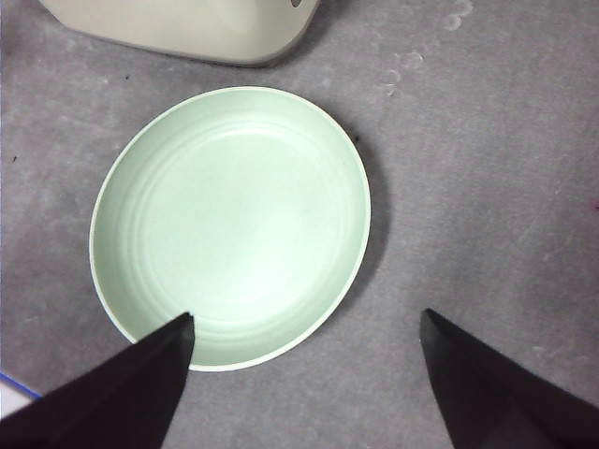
- fingertips to the plate at (235, 225): 8 inches.
